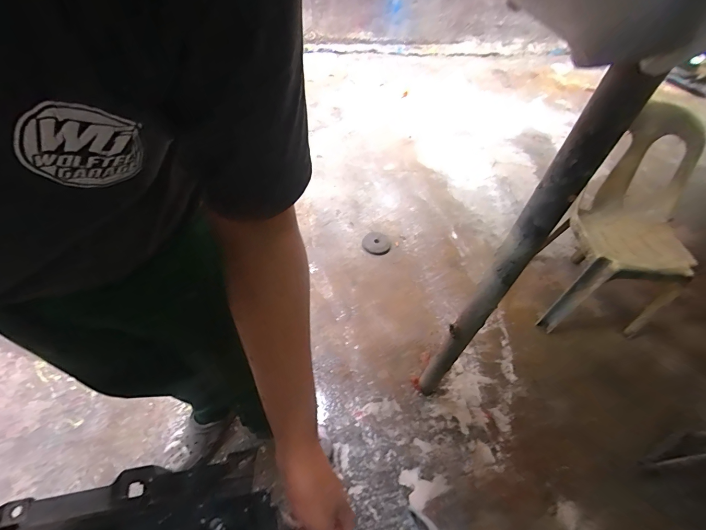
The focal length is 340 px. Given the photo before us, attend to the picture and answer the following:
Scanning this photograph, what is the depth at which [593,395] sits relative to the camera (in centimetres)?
130.0

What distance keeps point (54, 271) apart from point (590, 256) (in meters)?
1.433

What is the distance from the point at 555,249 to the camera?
167.4 centimetres

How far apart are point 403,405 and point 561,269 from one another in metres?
0.809

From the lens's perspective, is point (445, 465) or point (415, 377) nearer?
point (445, 465)

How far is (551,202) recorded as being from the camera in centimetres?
50.3

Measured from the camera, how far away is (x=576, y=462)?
1.084 m

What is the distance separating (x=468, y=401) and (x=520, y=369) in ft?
0.849

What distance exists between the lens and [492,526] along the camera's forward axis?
1.020 meters

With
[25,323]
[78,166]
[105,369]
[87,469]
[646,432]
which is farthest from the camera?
[646,432]

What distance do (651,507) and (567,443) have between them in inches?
9.63

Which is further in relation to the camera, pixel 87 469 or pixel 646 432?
pixel 646 432

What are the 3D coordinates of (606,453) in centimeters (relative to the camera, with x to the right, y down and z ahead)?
(80.3, 59.8, 108.4)

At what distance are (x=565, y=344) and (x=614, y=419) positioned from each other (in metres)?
0.354

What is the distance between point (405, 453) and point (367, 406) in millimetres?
188

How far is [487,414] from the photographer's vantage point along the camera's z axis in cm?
120.1

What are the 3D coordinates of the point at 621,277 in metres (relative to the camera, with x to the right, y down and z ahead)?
(0.903, 0.041, 1.148)

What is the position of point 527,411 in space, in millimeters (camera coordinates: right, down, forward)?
(611, 512, 1194)

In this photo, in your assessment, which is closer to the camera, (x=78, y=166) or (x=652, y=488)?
(x=78, y=166)

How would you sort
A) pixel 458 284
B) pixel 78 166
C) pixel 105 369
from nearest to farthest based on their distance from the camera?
pixel 78 166 < pixel 105 369 < pixel 458 284

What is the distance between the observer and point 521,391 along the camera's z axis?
1253 mm

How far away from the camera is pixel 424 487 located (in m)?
1.052

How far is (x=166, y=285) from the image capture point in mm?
512
